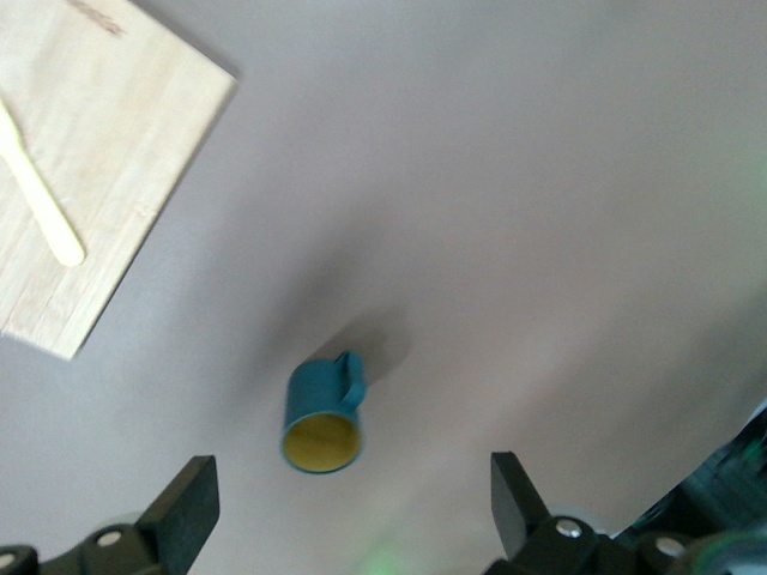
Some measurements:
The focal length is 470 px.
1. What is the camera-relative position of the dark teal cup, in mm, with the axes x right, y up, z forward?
(-59, -98, 459)
